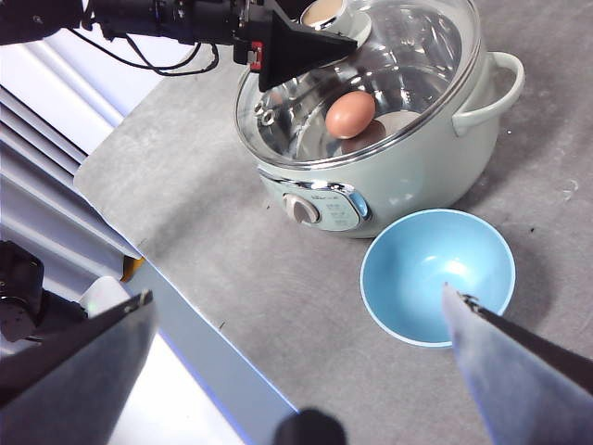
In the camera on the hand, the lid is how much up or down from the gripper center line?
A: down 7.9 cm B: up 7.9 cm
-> B
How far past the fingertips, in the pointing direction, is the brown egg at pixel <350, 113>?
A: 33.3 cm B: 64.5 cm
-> A
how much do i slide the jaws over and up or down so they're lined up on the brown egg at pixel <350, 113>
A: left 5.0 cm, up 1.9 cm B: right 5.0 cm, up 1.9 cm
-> B
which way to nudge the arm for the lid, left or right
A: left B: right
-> B
